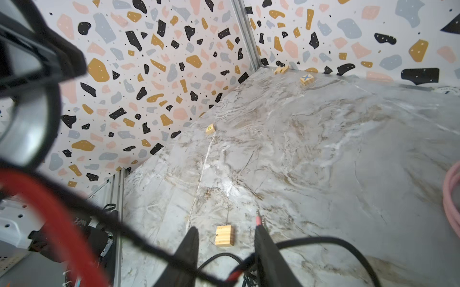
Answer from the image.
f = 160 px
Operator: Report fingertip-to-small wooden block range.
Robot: 22.4cm
